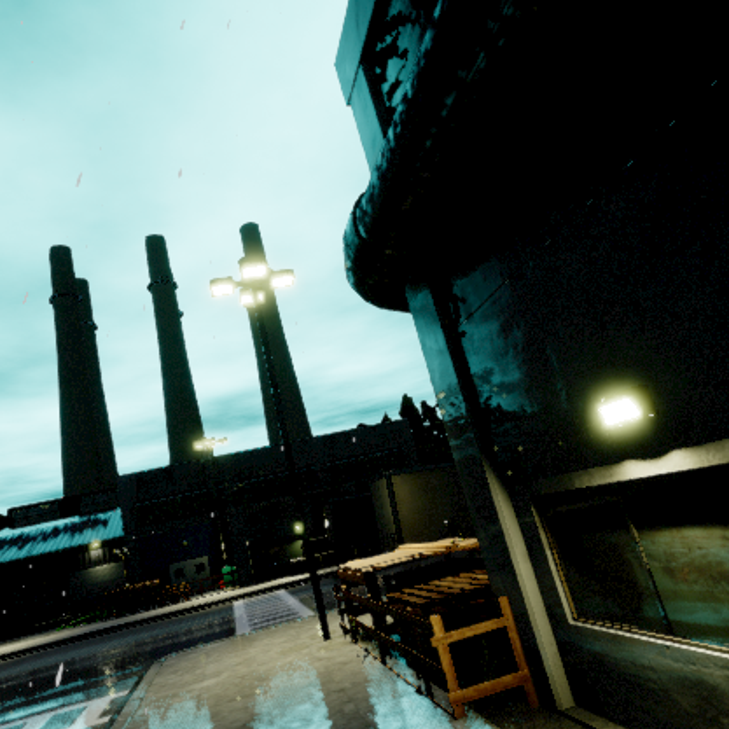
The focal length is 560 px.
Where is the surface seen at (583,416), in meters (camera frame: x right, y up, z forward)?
(2.24, -0.54, 6.02)

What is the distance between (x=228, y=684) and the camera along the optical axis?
1143 cm

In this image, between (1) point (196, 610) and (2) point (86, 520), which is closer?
(1) point (196, 610)

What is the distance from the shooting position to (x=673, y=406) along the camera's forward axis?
490 cm

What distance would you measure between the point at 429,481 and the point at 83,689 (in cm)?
1269

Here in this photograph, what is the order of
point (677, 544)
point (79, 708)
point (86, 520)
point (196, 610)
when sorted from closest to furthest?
point (677, 544) → point (79, 708) → point (196, 610) → point (86, 520)

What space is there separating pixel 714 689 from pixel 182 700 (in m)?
9.70

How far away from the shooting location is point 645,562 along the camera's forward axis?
5690mm

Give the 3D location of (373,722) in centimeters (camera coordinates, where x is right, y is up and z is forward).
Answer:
(9, -485, 764)

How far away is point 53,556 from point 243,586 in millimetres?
22543

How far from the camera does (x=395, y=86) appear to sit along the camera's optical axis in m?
8.83

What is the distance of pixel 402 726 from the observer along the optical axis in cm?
731

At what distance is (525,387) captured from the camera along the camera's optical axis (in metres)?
6.94

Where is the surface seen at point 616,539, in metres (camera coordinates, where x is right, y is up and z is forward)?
(2.58, -1.81, 6.07)

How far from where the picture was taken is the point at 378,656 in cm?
1111

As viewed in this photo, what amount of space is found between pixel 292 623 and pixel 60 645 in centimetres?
1895

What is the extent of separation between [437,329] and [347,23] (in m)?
5.76

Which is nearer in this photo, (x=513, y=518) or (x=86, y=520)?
(x=513, y=518)

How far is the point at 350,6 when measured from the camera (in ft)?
31.1

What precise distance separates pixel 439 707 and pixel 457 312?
538 cm

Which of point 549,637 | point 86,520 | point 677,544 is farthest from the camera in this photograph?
point 86,520

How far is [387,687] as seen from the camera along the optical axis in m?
9.02

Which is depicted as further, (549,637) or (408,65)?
(408,65)
